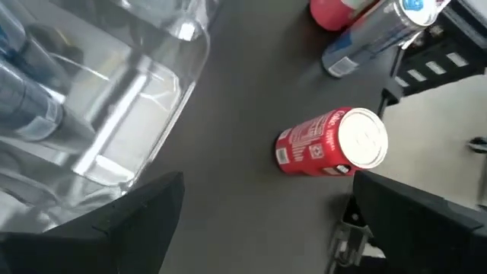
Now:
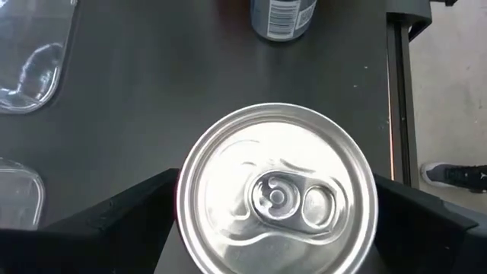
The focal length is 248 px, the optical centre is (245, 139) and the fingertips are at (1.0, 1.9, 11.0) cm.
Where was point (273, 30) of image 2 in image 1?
[334, 69]
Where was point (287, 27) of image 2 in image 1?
[341, 71]
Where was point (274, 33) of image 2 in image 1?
[333, 70]
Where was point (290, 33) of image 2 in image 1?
[340, 74]
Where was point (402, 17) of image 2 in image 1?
[388, 94]
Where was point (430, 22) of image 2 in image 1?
[398, 102]
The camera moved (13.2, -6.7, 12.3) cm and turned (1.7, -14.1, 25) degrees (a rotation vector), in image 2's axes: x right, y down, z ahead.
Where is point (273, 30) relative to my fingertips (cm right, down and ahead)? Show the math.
Same point in image 1: (334, 69)
Lens distortion: small
With the camera's turn undone = (334, 69) rotated by (-1.7, 14.1, -25) degrees = (365, 22)
Disparity in x = 365 - 273 = 92 px
Pixels from centre = 365 - 245 = 120 px
Depth = (focal length * move right - pixels from centre * move ahead) / disparity = (248 * 13.2 - 120 * 12.3) / 92 = (3273.6 - 1476) / 92 = 1797.6 / 92 = 19.5 cm
Right of the camera = (x - centre x) * depth / focal length = (273 - 245) * 19.5 / 248 = 2.2 cm
Down from the camera = (y - centre y) * depth / focal length = (30 - 139) * 19.5 / 248 = -8.6 cm
From the fingertips = (right, down, depth) - fingertips = (2.2, -8.6, 19.5) - (1.0, 1.9, 11.0) = (1.2, -10.5, 8.5) cm
Would closing now pinch that exact spot? no
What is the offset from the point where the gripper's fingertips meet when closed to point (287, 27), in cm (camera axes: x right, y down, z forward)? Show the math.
Same point in image 1: (341, 71)
Lens distortion: small
With the camera's turn undone = (341, 71) rotated by (-1.7, 14.1, -25) degrees = (374, 19)
Disparity in x = 374 - 287 = 87 px
Pixels from centre = 374 - 245 = 129 px
Depth = (focal length * move right - pixels from centre * move ahead) / disparity = (248 * 13.2 - 129 * 12.3) / 87 = (3273.6 - 1586.7) / 87 = 1686.9 / 87 = 19.4 cm
Right of the camera = (x - centre x) * depth / focal length = (287 - 245) * 19.4 / 248 = 3.3 cm
Down from the camera = (y - centre y) * depth / focal length = (27 - 139) * 19.4 / 248 = -8.8 cm
From the fingertips = (right, down, depth) - fingertips = (3.3, -8.8, 19.4) - (1.0, 1.9, 11.0) = (2.3, -10.7, 8.4) cm
Would closing now pinch that exact spot? no
